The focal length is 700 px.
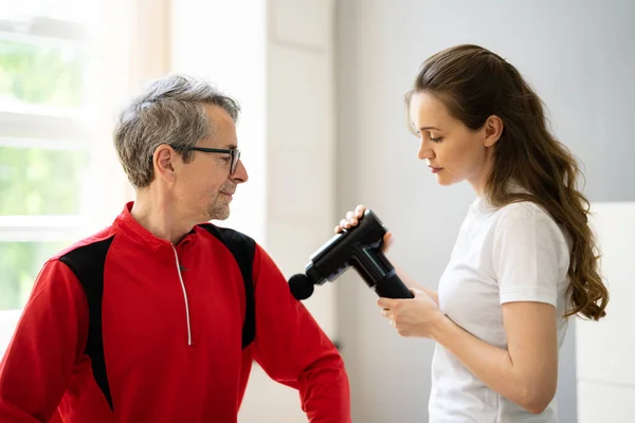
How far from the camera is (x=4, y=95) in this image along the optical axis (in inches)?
109

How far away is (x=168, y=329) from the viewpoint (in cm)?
159

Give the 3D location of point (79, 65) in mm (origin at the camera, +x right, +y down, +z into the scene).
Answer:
(-1012, -624, 2988)

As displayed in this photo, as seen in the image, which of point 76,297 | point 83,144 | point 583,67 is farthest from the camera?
point 83,144

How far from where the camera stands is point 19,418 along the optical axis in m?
1.39

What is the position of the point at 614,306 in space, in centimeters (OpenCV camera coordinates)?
(82, 26, 193)

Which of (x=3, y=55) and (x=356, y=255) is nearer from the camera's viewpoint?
(x=356, y=255)

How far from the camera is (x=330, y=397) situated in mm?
1712

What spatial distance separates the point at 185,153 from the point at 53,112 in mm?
1479

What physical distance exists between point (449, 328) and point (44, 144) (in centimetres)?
202

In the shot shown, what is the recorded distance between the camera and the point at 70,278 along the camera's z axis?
4.96 feet

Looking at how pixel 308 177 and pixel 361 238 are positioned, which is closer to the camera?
pixel 361 238

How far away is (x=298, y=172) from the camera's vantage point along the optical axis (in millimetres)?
3004

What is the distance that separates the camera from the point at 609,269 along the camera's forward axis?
1954 mm

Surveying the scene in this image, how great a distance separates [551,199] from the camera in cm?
149

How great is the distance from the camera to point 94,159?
299cm

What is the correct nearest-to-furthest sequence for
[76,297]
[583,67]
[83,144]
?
1. [76,297]
2. [583,67]
3. [83,144]

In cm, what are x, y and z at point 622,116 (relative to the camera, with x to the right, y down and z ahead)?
(102, -32, 234)

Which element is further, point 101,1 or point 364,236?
point 101,1

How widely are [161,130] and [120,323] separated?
0.45 meters

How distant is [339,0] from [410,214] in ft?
3.46

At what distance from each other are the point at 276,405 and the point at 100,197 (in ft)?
3.80

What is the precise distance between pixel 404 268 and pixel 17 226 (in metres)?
1.58
